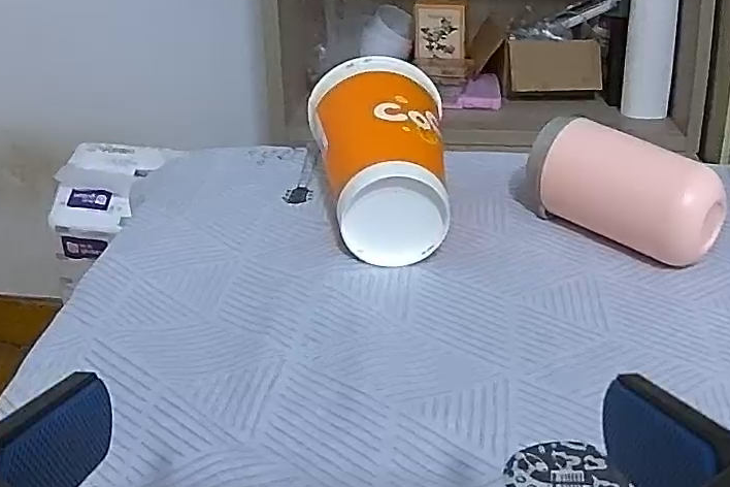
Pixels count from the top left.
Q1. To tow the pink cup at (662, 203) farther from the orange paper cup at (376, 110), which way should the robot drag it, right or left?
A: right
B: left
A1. A

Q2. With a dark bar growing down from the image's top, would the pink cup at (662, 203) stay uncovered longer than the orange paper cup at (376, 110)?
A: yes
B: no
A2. A

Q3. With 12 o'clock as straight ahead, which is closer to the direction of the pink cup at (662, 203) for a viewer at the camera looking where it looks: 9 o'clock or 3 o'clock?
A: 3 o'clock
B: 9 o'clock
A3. A

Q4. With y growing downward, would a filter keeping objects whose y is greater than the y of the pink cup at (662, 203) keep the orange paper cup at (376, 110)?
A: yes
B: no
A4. B

